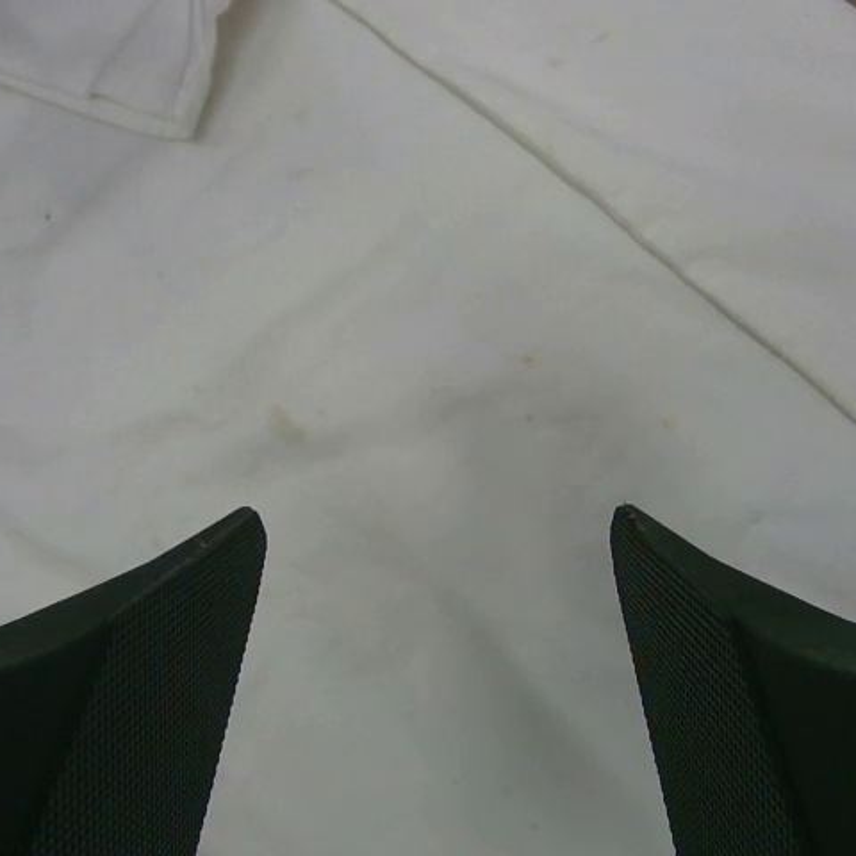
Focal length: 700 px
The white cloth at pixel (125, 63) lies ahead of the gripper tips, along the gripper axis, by 23.5 cm.
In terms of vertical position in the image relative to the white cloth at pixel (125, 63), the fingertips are further down.
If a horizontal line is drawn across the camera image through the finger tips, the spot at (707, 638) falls below it.
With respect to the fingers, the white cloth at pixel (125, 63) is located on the left.
